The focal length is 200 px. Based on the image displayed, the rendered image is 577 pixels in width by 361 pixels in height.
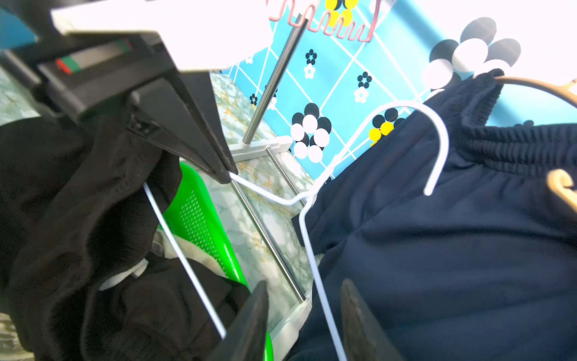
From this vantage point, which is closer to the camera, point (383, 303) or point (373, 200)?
point (383, 303)

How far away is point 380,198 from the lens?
0.341m

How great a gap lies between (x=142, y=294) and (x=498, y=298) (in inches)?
12.93

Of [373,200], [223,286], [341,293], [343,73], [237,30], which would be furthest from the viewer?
[343,73]

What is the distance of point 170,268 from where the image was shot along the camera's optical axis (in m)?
0.237

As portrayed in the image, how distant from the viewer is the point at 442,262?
0.196 m

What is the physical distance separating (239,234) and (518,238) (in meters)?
0.442

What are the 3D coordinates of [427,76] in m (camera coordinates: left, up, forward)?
(-0.284, 0.209, 0.451)

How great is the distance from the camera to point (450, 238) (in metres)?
0.199

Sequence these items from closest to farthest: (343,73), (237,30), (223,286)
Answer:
(237,30)
(223,286)
(343,73)

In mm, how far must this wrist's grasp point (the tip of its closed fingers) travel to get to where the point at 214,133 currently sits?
118

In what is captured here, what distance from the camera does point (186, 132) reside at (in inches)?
5.33

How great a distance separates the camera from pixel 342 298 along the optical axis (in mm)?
92

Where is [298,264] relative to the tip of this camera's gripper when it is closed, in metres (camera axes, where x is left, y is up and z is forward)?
(0.004, -0.155, 0.409)

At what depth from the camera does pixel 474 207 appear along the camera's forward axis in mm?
189

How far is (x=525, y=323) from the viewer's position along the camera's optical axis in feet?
0.445

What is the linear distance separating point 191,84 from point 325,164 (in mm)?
538

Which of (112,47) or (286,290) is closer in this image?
(112,47)

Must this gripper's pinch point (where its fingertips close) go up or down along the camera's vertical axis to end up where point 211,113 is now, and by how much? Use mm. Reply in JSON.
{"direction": "up", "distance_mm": 94}

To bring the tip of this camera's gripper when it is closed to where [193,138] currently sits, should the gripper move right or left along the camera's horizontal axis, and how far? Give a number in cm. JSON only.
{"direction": "left", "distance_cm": 7.5}

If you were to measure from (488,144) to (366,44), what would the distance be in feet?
1.317

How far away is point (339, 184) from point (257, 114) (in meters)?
0.258

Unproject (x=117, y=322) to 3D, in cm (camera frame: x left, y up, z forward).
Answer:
(17.5, -13.0, 19.3)

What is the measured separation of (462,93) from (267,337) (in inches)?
17.43

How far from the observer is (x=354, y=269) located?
296 mm

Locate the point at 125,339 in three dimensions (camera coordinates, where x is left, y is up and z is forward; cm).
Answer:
(16.0, -14.0, 18.5)

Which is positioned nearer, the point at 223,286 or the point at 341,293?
the point at 341,293
